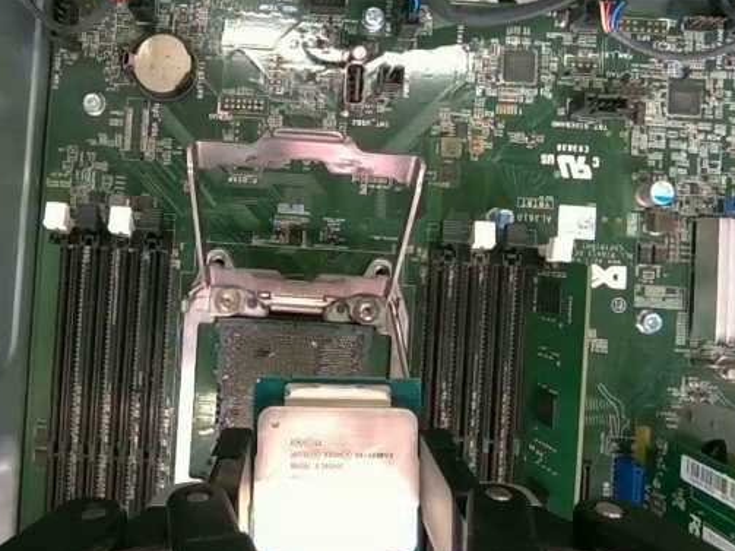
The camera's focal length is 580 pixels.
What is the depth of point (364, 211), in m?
0.199
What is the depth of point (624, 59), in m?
0.200
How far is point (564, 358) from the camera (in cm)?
17.2
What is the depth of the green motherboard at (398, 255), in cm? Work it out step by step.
Actual size ≈ 22.4 cm
Opposite edges: (38, 255), (693, 255)
Size in pixels = 693 − 38 = 655 px
Depth = focal length × actual size ÷ size in pixels = 580 × 22.4 ÷ 655 = 19.8 cm
